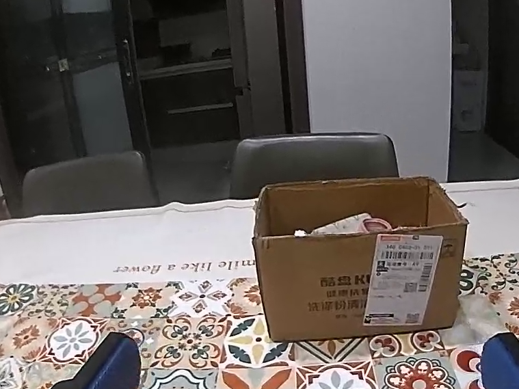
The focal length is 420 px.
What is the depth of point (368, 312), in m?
0.48
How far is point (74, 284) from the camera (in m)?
0.63
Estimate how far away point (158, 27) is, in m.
3.41
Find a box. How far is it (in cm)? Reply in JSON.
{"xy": [313, 282], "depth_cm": 45.8}
